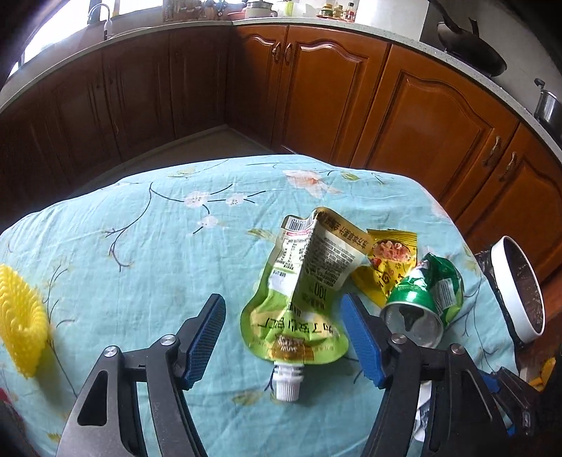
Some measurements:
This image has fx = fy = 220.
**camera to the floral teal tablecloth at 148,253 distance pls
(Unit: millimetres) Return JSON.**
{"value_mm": 185}

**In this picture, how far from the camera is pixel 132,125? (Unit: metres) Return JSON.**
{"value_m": 0.804}

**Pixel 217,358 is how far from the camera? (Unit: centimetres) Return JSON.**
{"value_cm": 14.0}

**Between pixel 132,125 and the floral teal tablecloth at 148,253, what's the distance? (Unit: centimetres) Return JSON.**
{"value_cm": 100.5}

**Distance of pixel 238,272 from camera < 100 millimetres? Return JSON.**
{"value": false}

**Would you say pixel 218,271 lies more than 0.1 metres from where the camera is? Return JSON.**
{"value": true}

